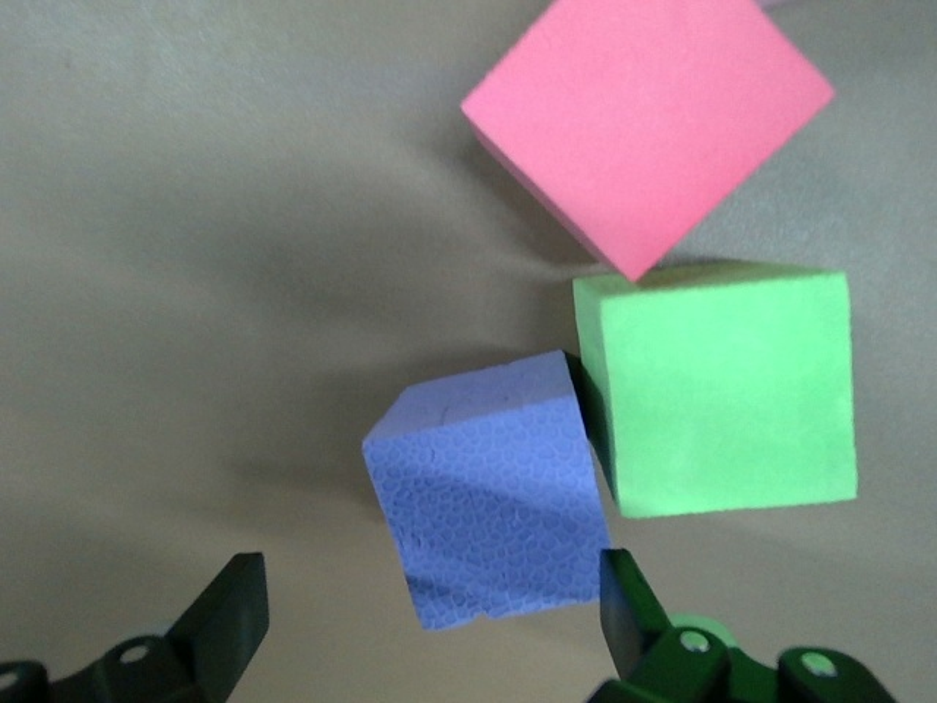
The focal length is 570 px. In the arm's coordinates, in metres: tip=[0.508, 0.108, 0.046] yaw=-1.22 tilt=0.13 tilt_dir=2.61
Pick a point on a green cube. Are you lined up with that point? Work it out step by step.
Green cube: at (718, 365)
Going straight down, the gripper lands at: (434, 560)
Error right in the picture ≈ 0.070 m
Error up in the picture ≈ 0.062 m
Picture right, in the arm's axes = (cos(yaw), sin(yaw)) = (cos(-1.22), sin(-1.22)) = (0.344, -0.939)
Picture up, in the arm's axes = (-sin(yaw), cos(yaw)) = (0.939, 0.344)
Move = error right * picture right + error up * picture up = 0.070 * (0.344, -0.939) + 0.062 * (0.939, 0.344) = (0.082, -0.044) m
New position = tip + move = (0.508, 0.108) + (0.082, -0.044) = (0.590, 0.064) m
Length of the move = sqrt(0.082^2 + (-0.044)^2) = 0.093 m
Lined up (within 0.02 m)? 0.093 >= 0.02, so no
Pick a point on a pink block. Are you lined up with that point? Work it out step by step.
Pink block: at (630, 110)
Going straight down, the gripper lands at: (434, 560)
Error right in the picture ≈ 0.047 m
Error up in the picture ≈ 0.118 m
Picture right, in the arm's axes = (cos(yaw), sin(yaw)) = (cos(-1.22), sin(-1.22)) = (0.344, -0.939)
Picture up, in the arm's axes = (-sin(yaw), cos(yaw)) = (0.939, 0.344)
Move = error right * picture right + error up * picture up = 0.047 * (0.344, -0.939) + 0.118 * (0.939, 0.344) = (0.127, -0.004) m
New position = tip + move = (0.508, 0.108) + (0.127, -0.004) = (0.635, 0.104) m
Length of the move = sqrt(0.127^2 + (-0.004)^2) = 0.127 m
Lined up (within 0.02 m)? 0.127 >= 0.02, so no
